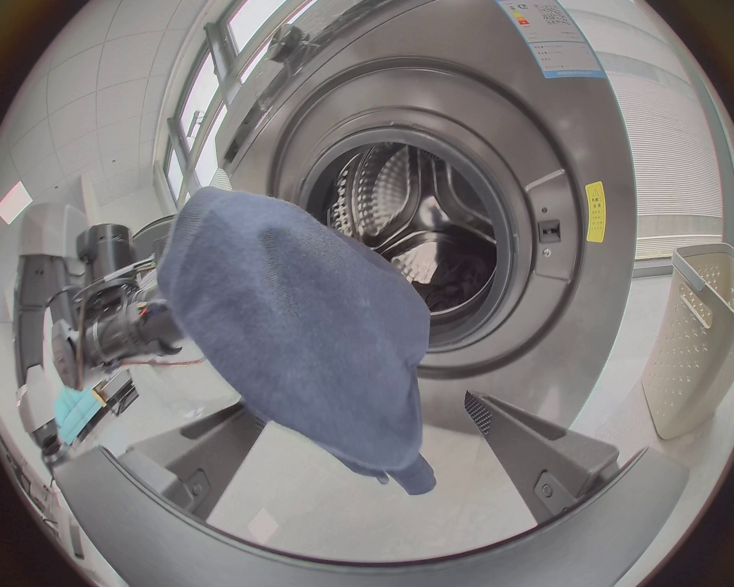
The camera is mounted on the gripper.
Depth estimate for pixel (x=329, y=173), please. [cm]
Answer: 24.7 centimeters.
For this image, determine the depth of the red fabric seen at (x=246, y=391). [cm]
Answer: Not found.
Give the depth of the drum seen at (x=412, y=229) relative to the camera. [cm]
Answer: 51.7 centimeters.
